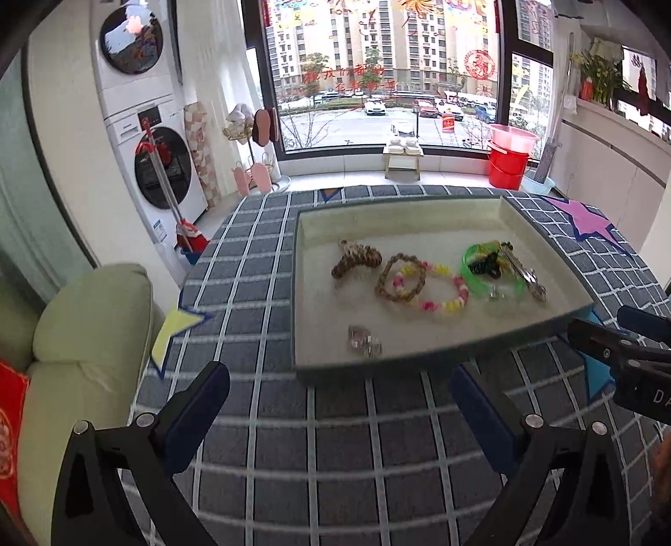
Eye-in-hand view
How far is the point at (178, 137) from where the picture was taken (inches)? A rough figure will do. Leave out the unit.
50
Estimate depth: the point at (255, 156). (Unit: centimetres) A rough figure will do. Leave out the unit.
169
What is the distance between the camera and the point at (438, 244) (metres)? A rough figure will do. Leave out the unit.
0.29
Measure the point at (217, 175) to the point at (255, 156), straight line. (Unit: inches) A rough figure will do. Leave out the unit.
12
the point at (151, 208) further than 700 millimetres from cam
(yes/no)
yes
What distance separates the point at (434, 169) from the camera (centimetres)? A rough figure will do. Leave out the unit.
183
